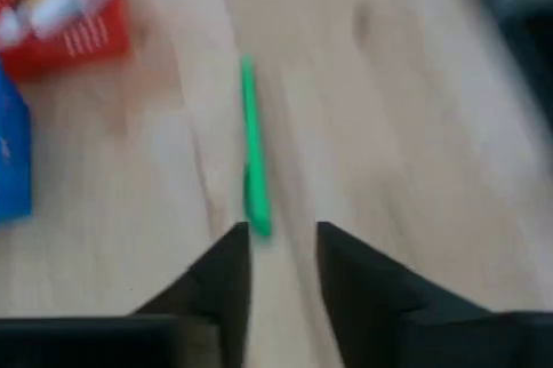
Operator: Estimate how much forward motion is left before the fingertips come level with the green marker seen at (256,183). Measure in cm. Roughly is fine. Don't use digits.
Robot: Fifteen centimetres.
